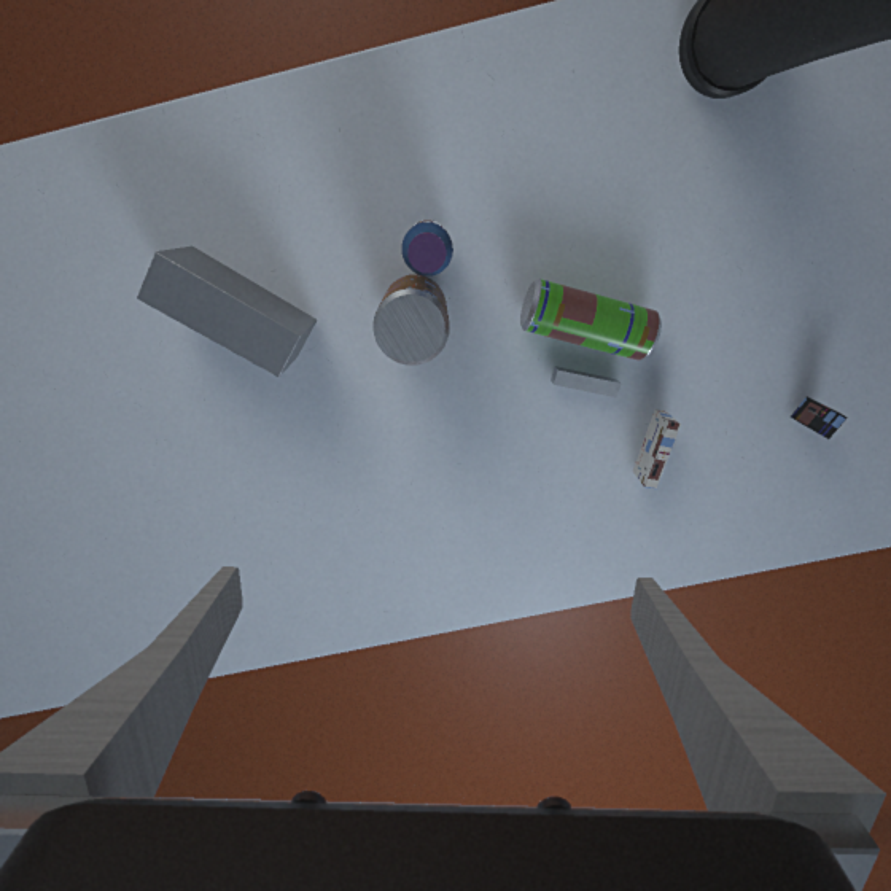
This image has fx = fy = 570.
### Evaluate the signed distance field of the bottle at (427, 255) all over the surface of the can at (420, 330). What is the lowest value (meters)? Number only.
0.009

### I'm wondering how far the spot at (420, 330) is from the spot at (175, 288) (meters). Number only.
0.224

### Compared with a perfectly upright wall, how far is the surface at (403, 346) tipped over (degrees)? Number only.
90

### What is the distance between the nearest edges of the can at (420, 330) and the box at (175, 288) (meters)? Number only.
0.071

